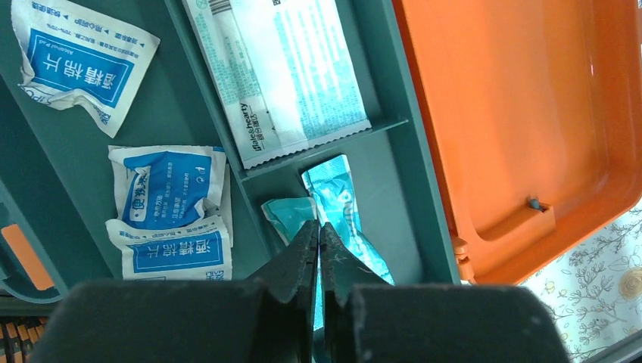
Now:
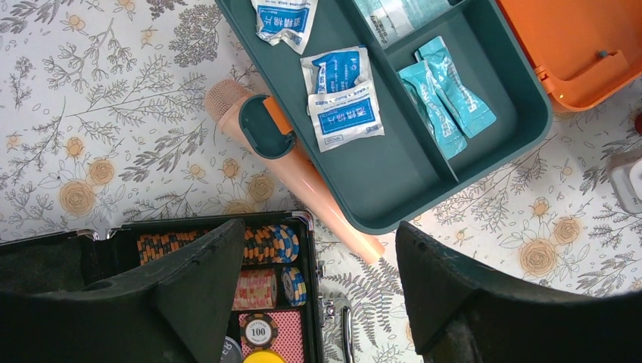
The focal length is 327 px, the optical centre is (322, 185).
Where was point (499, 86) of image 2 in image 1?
[408, 238]
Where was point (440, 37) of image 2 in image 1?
[344, 156]
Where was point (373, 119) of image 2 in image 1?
[220, 262]
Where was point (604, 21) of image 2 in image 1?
[544, 162]
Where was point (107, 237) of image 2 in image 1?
out of view
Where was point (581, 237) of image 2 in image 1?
hidden
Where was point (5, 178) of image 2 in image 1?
out of view
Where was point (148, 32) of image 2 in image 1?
out of view
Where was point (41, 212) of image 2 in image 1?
out of view
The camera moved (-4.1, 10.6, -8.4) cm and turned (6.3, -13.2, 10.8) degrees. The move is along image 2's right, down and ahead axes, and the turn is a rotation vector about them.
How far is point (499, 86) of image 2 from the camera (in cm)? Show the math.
Match in image 1: (408, 238)
Lens distortion: small
Without the rotation = (408, 238) rotated by (-6.3, 13.2, -10.8) degrees = (512, 256)
Shift in y = 256 - 86 = 170 px
Pixels from centre = 256 - 185 = 71 px
Depth = (focal length × move down - pixels from centre × move ahead) / shift = (327 × 10.6 - 71 × (-8.4)) / 170 = (3466.2 - (-596.4)) / 170 = 4062.6 / 170 = 23.9 cm
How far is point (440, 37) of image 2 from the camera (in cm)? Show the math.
Match in image 1: (344, 156)
Lens distortion: small
Without the rotation = (344, 156) rotated by (-6.3, 13.2, -10.8) degrees = (419, 180)
Shift in y = 180 - 37 = 143 px
Pixels from centre = 180 - 185 = -5 px
Depth = (focal length × move down - pixels from centre × move ahead) / shift = (327 × 10.6 - (-5) × (-8.4)) / 143 = (3466.2 - 42) / 143 = 3424.2 / 143 = 23.9 cm
